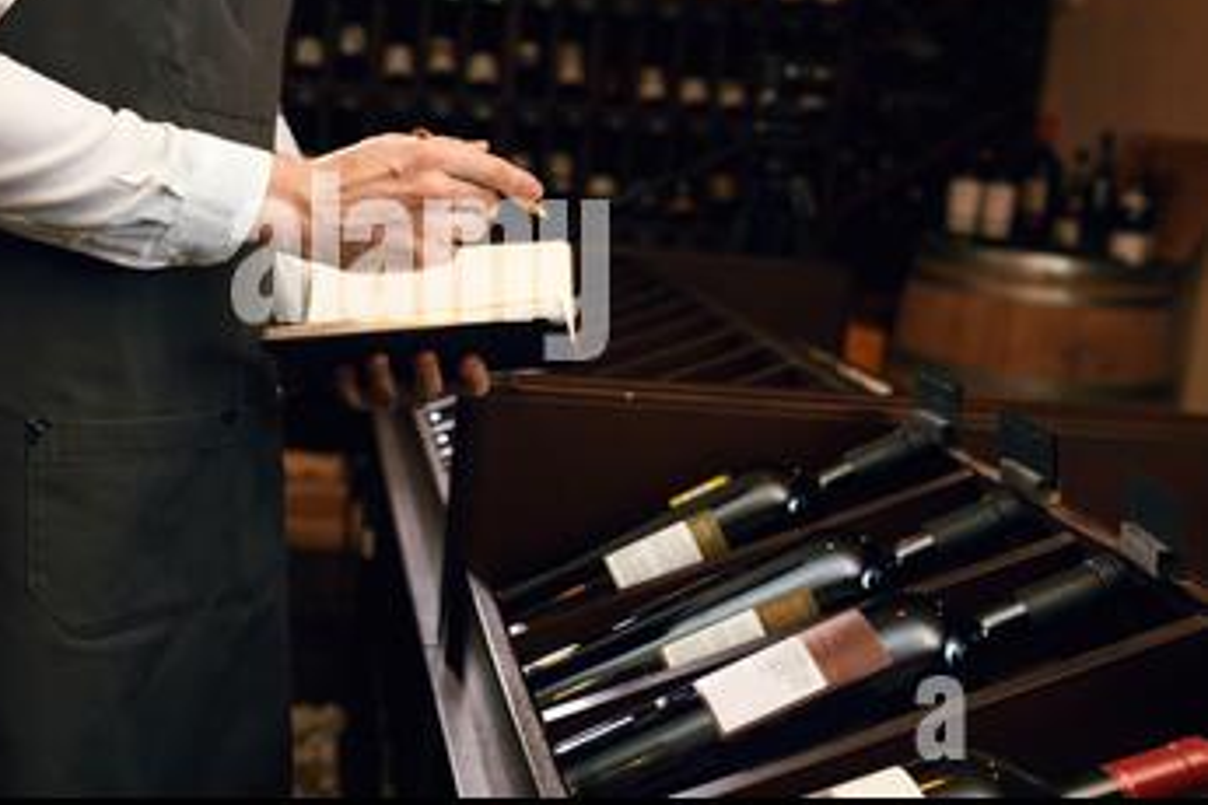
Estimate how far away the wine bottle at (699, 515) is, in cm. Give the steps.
Opposite edges: (505, 611), (954, 416)
Real size ≈ 42.4 cm
Size in pixels = √((954 - 505)² + (611 - 416)²) = 490 px
Focal length ≈ 1590 px
Distance from the camera = focal length × real size / size in pixels = 1590 × 42.4 / 490 = 137.6 cm
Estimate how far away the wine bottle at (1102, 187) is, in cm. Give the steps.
Opposite edges: (1108, 132), (1092, 255)
Real size ≈ 32.4 cm
Size in pixels = √((1108 - 1092)² + (255 - 132)²) = 124 px
Distance from the camera = focal length × real size / size in pixels = 1590 × 32.4 / 124 = 415.5 cm
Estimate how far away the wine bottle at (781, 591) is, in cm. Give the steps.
Opposite edges: (534, 696), (1025, 499)
Real size ≈ 40.5 cm
Size in pixels = √((1025 - 534)² + (696 - 499)²) = 529 px
Distance from the camera = focal length × real size / size in pixels = 1590 × 40.5 / 529 = 121.7 cm
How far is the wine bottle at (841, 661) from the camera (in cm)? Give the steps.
Opposite edges: (570, 784), (1115, 556)
Real size ≈ 39.8 cm
Size in pixels = √((1115 - 570)² + (784 - 556)²) = 591 px
Distance from the camera = focal length × real size / size in pixels = 1590 × 39.8 / 591 = 107.1 cm
